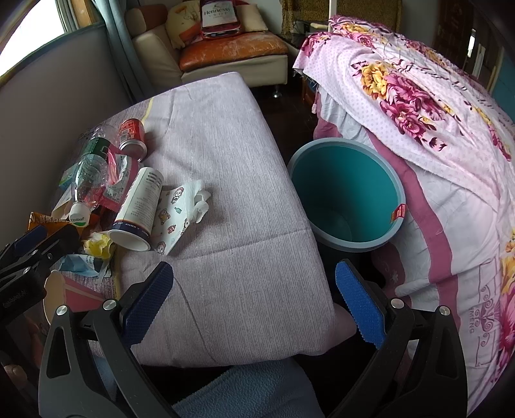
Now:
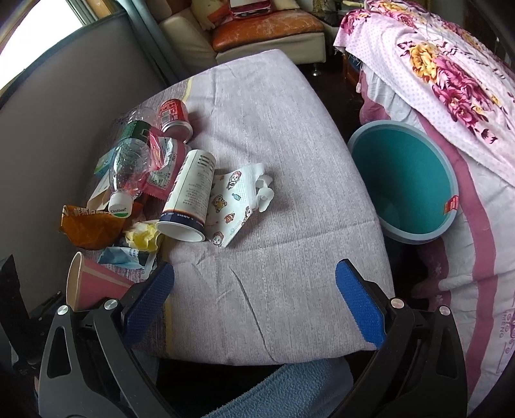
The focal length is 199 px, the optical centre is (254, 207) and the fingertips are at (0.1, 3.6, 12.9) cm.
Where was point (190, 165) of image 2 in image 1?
[140, 181]
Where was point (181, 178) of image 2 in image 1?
[131, 193]
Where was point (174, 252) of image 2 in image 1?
[125, 261]
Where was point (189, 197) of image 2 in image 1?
[136, 209]
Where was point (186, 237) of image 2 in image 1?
[134, 246]
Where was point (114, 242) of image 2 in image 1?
[74, 250]
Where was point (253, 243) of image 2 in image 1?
[192, 252]
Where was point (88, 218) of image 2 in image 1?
[52, 225]
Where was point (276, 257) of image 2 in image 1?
[211, 264]
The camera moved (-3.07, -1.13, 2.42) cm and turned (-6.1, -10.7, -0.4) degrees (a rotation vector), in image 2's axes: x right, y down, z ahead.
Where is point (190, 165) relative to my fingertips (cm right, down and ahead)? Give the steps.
Same point in image 1: (140, 181)
Lens distortion: too large to triangulate
Depth ≈ 22.9 cm
Right of the camera ≈ -7.7 cm
Down from the camera ≈ -5.1 cm
Offset = (right, down, depth) - fingertips = (-7.7, -5.1, 22.9) - (0.1, 3.6, 12.9) = (-7.8, -8.7, 10.0) cm
Between the fingers? no
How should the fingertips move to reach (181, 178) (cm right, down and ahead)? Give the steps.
Same point in image 1: (131, 193)
Lens distortion: too large to triangulate
Depth ≈ 21.9 cm
Right of the camera ≈ -8.4 cm
Down from the camera ≈ -3.3 cm
Offset = (right, down, depth) - fingertips = (-8.4, -3.3, 21.9) - (0.1, 3.6, 12.9) = (-8.5, -6.9, 9.0) cm
Between the fingers? no
